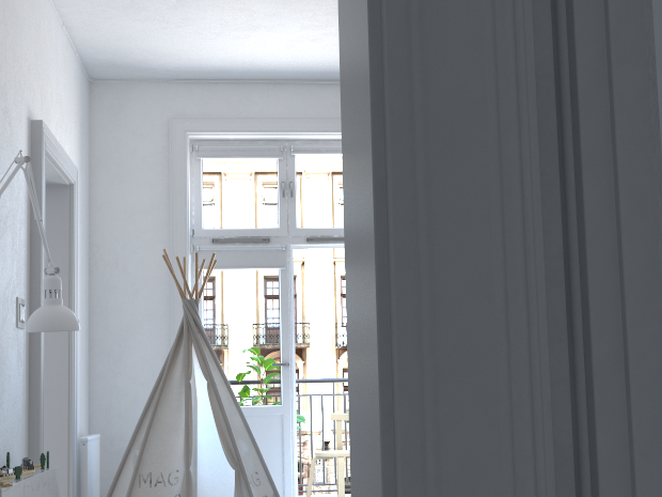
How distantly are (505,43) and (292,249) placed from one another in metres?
5.54

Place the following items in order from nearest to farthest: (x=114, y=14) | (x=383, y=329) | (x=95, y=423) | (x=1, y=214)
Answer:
(x=383, y=329)
(x=1, y=214)
(x=114, y=14)
(x=95, y=423)

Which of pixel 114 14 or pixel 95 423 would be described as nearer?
pixel 114 14

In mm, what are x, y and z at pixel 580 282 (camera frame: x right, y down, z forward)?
(183, 25, 696)

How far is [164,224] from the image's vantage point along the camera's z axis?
5993 millimetres

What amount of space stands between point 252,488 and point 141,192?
206 cm

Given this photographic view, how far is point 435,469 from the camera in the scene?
0.64 metres

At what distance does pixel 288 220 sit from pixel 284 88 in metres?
0.86

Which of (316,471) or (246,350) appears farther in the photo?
(316,471)

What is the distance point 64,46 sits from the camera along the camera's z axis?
523cm

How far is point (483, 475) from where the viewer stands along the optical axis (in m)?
0.64

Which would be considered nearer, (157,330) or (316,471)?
(157,330)

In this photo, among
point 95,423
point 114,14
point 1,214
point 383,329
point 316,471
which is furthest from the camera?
point 316,471

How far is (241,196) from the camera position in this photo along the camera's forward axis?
6205 millimetres

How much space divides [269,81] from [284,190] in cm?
71

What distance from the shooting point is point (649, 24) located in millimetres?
697

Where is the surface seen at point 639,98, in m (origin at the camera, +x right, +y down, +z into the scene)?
(0.22, -0.11, 0.70)

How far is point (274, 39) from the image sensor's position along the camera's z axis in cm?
549

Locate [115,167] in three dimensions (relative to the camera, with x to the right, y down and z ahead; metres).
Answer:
(-1.36, -0.51, 6.02)

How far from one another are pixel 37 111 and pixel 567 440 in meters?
4.17

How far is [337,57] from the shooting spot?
581 centimetres

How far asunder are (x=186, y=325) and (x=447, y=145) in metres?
4.65

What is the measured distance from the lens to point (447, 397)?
0.65 m
